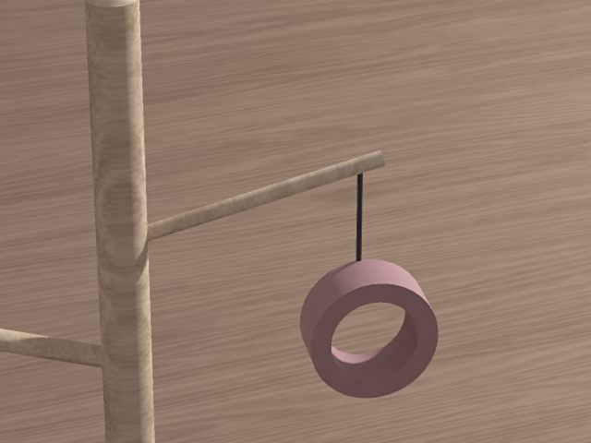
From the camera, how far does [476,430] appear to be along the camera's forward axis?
1.136 meters

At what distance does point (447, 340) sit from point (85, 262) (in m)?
0.239

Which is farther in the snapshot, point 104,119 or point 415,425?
point 415,425

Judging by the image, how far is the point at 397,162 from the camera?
1441 millimetres

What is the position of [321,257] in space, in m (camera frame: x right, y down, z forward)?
(0.016, 0.022, 1.317)

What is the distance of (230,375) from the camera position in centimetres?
118.8

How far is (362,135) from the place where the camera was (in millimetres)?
1482

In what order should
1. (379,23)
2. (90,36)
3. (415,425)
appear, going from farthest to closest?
(379,23)
(415,425)
(90,36)

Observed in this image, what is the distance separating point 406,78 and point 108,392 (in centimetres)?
84.5

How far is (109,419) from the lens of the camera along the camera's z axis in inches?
30.12

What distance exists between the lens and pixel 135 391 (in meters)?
0.757

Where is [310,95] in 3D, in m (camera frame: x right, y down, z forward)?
(0.011, -0.092, 1.546)

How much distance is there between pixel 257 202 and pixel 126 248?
49 mm

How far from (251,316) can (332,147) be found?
0.808ft

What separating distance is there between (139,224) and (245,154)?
725mm

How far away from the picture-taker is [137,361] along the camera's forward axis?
0.752 metres

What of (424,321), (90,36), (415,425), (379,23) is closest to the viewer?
(90,36)

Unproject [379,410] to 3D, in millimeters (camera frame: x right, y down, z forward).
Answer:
(46, 103, 1155)

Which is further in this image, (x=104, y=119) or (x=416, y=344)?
(x=416, y=344)

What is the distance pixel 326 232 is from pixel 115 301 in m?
0.614

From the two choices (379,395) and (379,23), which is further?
(379,23)

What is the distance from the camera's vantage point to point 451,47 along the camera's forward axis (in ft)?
5.348

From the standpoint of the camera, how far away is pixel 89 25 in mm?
697
